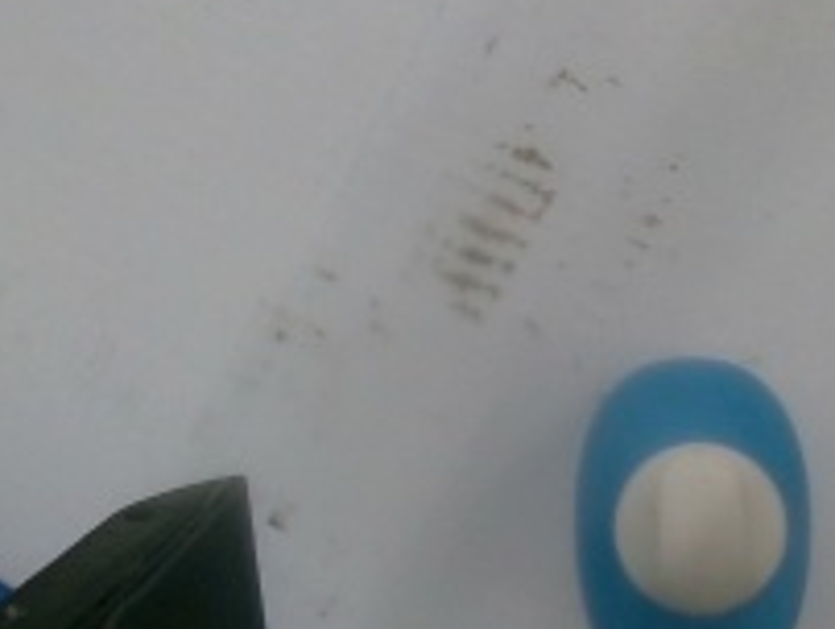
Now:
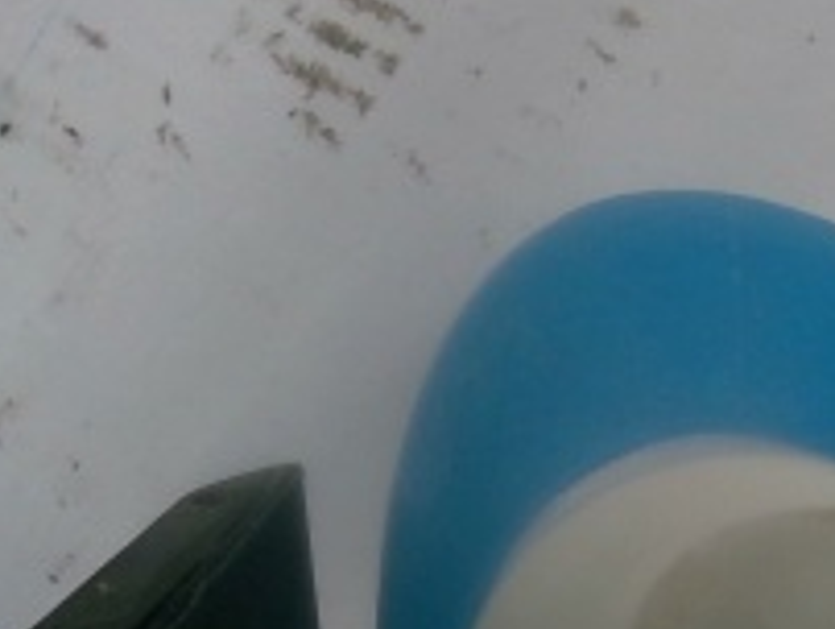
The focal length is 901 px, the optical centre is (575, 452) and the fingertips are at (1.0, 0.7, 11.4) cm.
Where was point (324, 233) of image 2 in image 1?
[477, 375]
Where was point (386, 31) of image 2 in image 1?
[505, 248]
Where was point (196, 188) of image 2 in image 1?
[395, 357]
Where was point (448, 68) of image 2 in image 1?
[545, 265]
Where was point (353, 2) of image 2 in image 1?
[483, 233]
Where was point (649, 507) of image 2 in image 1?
[651, 466]
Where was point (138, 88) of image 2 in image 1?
[357, 302]
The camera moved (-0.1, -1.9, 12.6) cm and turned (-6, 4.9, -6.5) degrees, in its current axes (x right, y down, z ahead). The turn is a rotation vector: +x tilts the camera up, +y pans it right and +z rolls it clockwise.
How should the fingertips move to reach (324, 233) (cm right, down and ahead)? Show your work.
In image 1: (477, 375)
Lens distortion: small
With the camera's turn undone = (477, 375) rotated by (6, -4.9, 6.5) degrees = (411, 262)
Shift in x = 411 - 324 = 87 px
Pixels from centre = 411 - 575 = -164 px
Depth = (focal length * move right - pixels from centre * move ahead) / shift = (901 * (-0.1) - (-164) * 12.6) / 87 = (-90.1 - (-2066.4)) / 87 = 1976.3 / 87 = 22.7 cm
Right of the camera = (x - centre x) * depth / focal length = (324 - 575) * 22.7 / 901 = -6.3 cm
Down from the camera = (y - centre y) * depth / focal length = (233 - 452) * 22.7 / 901 = -5.5 cm
Offset = (right, down, depth) - fingertips = (-6.3, -5.5, 22.7) - (1.0, 0.7, 11.4) = (-7.3, -6.2, 11.3) cm
Between the fingers? no
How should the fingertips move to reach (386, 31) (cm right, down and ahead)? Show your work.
In image 1: (505, 248)
Lens distortion: small
With the camera's turn undone = (505, 248) rotated by (6, -4.9, 6.5) degrees = (454, 132)
Shift in y = 132 - 31 = 101 px
Pixels from centre = 132 - 452 = -320 px
Depth = (focal length * move down - pixels from centre * move ahead) / shift = (901 * (-1.9) - (-320) * 12.6) / 101 = (-1711.9 - (-4032)) / 101 = 2320.1 / 101 = 23.0 cm
Right of the camera = (x - centre x) * depth / focal length = (386 - 575) * 23.0 / 901 = -4.8 cm
Down from the camera = (y - centre y) * depth / focal length = (31 - 452) * 23.0 / 901 = -10.7 cm
Offset = (right, down, depth) - fingertips = (-4.8, -10.7, 23.0) - (1.0, 0.7, 11.4) = (-5.8, -11.4, 11.6) cm
Between the fingers? no
